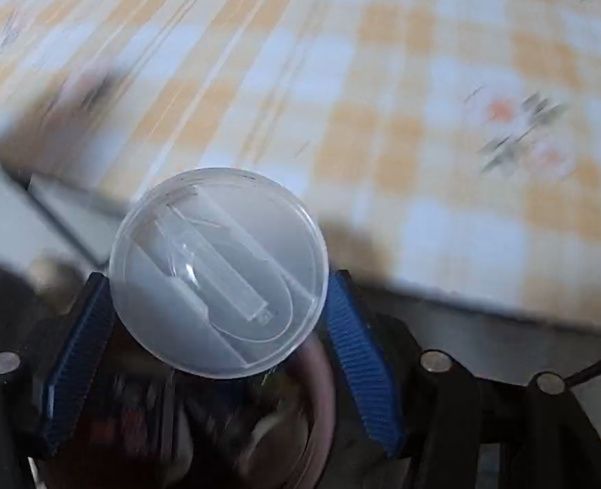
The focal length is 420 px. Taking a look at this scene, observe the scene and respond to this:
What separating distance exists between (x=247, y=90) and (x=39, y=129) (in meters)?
0.137

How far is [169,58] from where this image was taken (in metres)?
0.241

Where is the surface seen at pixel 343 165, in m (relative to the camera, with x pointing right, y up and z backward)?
(0.020, 0.036, -0.194)

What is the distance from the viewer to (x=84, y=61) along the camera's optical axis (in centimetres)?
25.1

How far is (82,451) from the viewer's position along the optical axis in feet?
1.102

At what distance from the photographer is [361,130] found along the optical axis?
20.3cm

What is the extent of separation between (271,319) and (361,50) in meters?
0.176

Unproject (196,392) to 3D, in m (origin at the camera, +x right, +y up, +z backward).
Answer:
(-0.098, -0.152, -0.399)

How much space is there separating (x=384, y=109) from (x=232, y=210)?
0.366ft

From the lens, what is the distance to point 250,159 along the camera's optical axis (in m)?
0.199

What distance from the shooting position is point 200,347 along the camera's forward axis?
0.121m

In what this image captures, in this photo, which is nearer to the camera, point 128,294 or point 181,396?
point 128,294

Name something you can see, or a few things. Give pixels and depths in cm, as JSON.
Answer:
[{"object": "translucent round plastic lid", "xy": [218, 272], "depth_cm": 13.1}]

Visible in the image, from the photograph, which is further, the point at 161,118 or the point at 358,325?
the point at 161,118

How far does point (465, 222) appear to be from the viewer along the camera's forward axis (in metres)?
0.176

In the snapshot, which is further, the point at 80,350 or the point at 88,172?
the point at 88,172

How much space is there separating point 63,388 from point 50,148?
0.644ft

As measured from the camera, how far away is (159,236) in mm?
130
